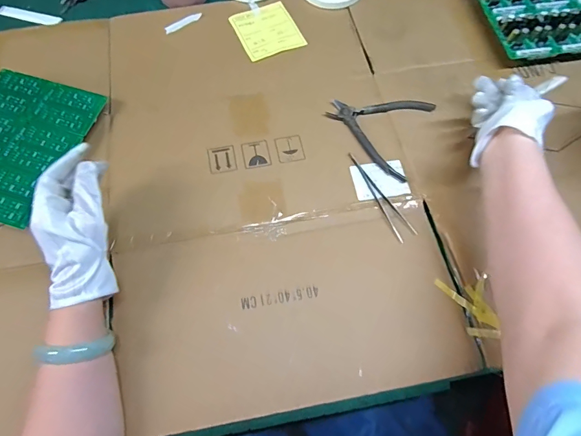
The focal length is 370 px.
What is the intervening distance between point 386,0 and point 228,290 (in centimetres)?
53.1

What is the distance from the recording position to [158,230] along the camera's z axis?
453mm

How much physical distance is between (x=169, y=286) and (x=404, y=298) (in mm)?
272

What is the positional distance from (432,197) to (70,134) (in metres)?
0.491

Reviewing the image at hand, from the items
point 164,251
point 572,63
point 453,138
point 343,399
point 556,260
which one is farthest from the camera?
point 572,63

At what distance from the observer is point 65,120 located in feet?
1.579

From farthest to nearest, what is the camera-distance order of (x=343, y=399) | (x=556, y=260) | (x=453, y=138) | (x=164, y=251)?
(x=453, y=138) → (x=164, y=251) → (x=343, y=399) → (x=556, y=260)

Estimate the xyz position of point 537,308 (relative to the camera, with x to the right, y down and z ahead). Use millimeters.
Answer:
(204, 74, 329)

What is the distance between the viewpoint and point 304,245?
0.462m

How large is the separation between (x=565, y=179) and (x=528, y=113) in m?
0.150

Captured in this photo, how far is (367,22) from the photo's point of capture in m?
0.591

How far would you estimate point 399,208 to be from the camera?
1.595ft

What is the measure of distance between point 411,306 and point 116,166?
41.2 centimetres

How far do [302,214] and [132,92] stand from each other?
0.317m

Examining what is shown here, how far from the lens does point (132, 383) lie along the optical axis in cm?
38.8

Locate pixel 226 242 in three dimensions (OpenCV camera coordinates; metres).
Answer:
(-0.080, 0.030, 0.458)

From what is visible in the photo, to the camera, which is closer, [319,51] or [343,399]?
[343,399]

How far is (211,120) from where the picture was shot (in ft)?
1.691

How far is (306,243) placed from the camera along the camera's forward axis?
0.463 m

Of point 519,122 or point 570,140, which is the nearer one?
point 519,122

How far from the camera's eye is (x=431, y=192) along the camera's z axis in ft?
1.648

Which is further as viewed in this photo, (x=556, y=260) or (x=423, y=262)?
(x=423, y=262)

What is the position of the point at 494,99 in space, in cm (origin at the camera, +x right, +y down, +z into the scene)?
(26.5, -15.6, 49.3)
